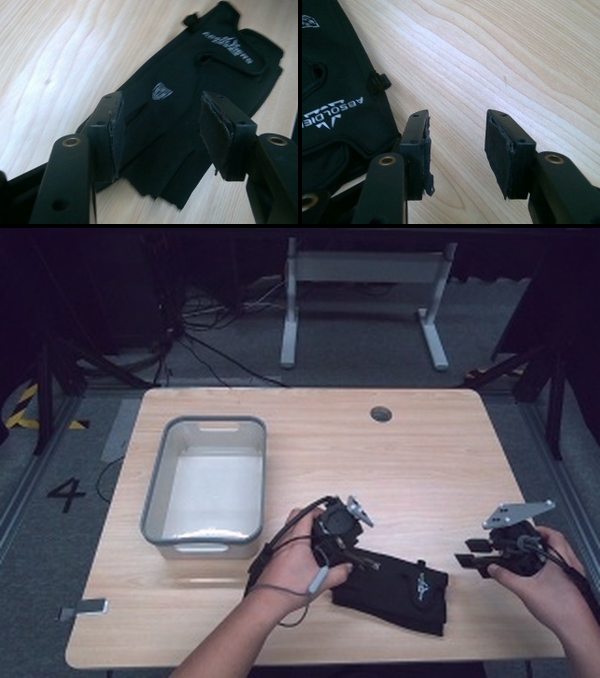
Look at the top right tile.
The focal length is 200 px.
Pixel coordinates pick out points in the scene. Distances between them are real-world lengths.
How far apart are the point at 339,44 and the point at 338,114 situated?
0.057m

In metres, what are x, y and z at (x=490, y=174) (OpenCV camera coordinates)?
(0.030, 0.048, 0.157)

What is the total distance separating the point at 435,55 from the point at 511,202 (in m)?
0.134

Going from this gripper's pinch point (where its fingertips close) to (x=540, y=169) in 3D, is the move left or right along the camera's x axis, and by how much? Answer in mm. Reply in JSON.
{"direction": "right", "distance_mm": 26}

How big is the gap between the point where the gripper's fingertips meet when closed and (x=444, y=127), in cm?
5.2

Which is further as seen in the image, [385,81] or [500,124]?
[385,81]

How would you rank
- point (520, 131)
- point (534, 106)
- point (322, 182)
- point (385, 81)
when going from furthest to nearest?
point (534, 106) > point (385, 81) > point (322, 182) > point (520, 131)

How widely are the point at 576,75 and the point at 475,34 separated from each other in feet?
0.315

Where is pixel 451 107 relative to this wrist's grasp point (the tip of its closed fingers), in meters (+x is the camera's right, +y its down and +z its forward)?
(-0.003, -0.010, 0.056)

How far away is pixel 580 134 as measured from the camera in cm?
17.0

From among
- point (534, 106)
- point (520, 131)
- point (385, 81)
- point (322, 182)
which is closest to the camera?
point (520, 131)

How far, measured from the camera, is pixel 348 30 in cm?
15.5

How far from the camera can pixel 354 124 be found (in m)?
0.130

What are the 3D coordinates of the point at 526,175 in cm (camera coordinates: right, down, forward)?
(2.8, 2.3, 7.5)

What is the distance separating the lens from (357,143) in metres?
0.127

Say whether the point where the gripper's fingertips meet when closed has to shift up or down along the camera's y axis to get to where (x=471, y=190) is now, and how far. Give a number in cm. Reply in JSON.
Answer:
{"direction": "down", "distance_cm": 5.2}

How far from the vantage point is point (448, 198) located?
150mm

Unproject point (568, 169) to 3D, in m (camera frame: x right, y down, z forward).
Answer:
(0.037, 0.018, 0.065)

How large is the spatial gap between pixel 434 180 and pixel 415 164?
0.086 m

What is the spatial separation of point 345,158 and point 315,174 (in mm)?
21

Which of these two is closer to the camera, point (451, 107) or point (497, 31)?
point (451, 107)

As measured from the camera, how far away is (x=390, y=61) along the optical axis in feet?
0.579

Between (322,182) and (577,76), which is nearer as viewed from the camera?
(322,182)

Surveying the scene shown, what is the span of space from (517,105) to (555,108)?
32 mm

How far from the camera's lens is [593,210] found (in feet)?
0.165

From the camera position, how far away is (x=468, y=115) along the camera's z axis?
168 mm

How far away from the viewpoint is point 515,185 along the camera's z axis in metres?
0.077
